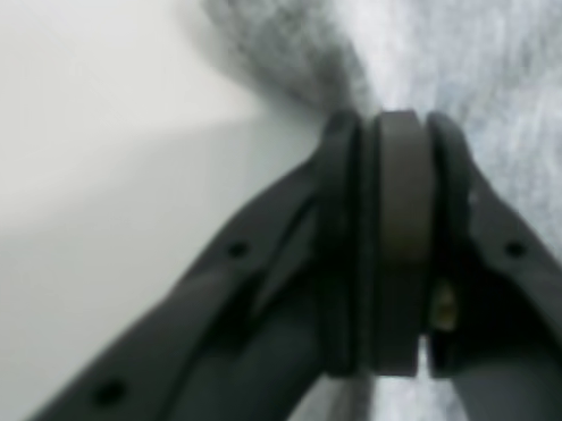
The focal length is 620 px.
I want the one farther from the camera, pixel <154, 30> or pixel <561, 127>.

pixel <154, 30>

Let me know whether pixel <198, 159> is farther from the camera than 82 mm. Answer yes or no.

yes

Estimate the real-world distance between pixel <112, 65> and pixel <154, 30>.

11 mm

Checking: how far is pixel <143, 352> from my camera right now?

71 mm

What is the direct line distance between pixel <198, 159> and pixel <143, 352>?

59 mm

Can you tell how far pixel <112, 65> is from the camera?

128 mm

